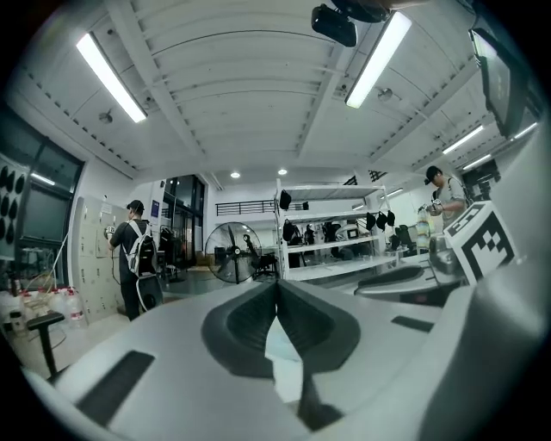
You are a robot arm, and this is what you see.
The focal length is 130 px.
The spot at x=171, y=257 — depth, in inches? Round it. 125in
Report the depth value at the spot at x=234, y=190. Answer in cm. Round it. 783cm
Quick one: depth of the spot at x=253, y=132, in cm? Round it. 191cm
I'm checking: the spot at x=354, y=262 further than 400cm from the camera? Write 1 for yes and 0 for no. 0
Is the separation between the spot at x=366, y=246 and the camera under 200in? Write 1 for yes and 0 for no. 1
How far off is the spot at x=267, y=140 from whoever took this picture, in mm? 2143mm
